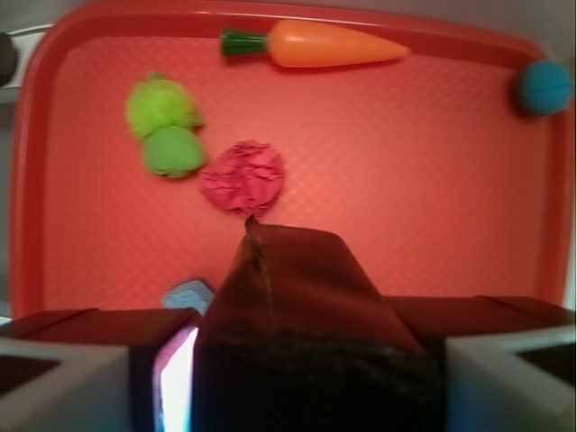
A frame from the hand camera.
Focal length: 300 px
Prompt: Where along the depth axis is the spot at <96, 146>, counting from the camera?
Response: 20.9 cm

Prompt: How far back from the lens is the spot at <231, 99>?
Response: 21.1 cm

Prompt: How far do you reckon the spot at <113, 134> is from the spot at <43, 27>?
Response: 11.1 cm

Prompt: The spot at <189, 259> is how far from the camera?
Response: 21.4 cm

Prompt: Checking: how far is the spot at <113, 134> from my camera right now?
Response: 20.9 cm

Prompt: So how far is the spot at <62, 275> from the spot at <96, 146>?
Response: 9.9 cm

